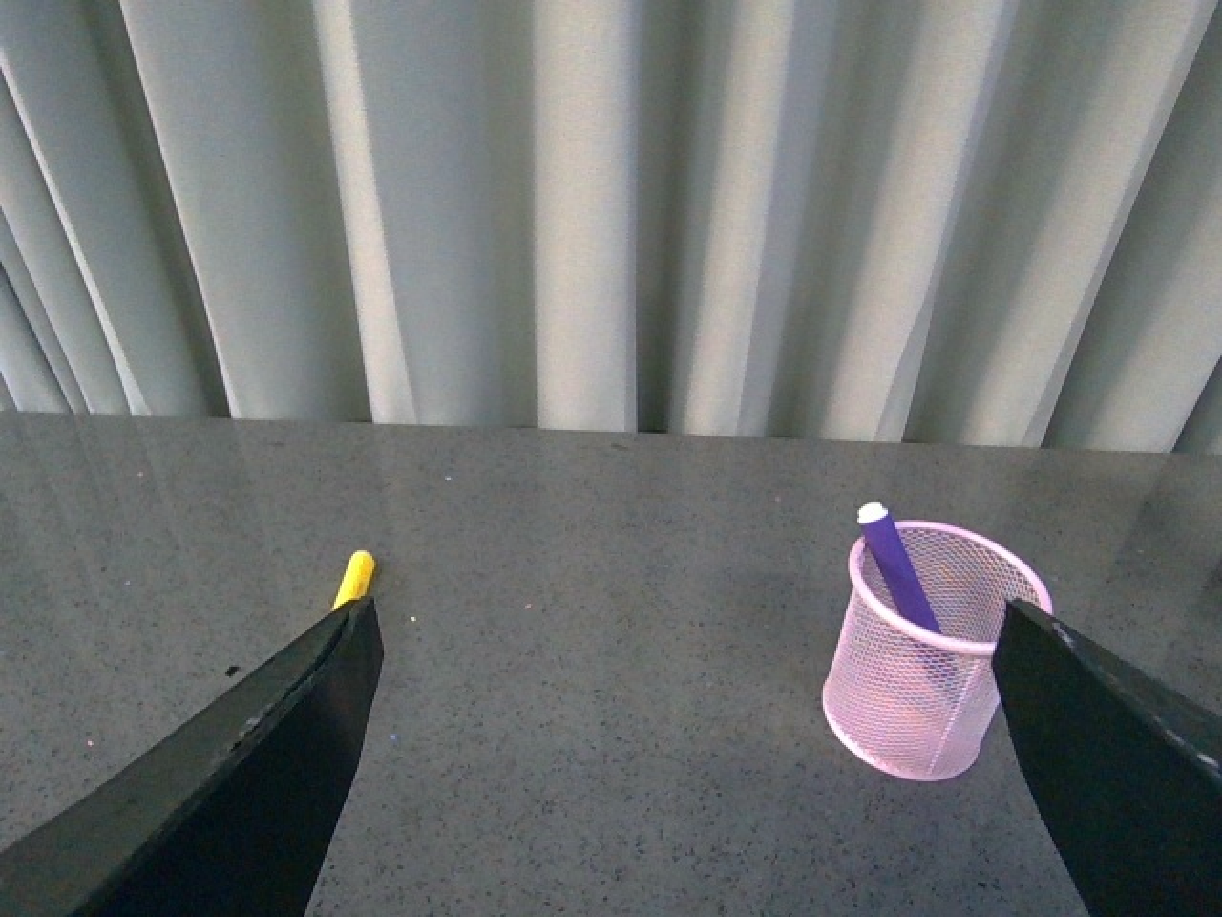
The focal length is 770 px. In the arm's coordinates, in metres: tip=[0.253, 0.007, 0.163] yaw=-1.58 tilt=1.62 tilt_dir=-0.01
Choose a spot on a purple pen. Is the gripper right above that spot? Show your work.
Purple pen: pixel (875, 524)
Where the gripper would land: below the image
Offset right in the image ≈ 0.120 m
Offset up in the image ≈ 0.228 m
Image right, in the arm's axes = (cos(yaw), sin(yaw)) = (cos(-1.58), sin(-1.58)) = (-0.009, -1.000)
Image up, in the arm's axes = (-sin(yaw), cos(yaw)) = (1.000, -0.009)
Move = offset right * image right + offset up * image up = 0.120 * (-0.009, -1.000) + 0.228 * (1.000, -0.009) = (0.227, -0.122) m
Goal = tip + move = (0.253, 0.007) + (0.227, -0.122) = (0.480, -0.115) m
Length of the move = sqrt(0.227^2 + (-0.122)^2) = 0.258 m
Lined up (within 0.02 m)? 0.258 >= 0.02, so no
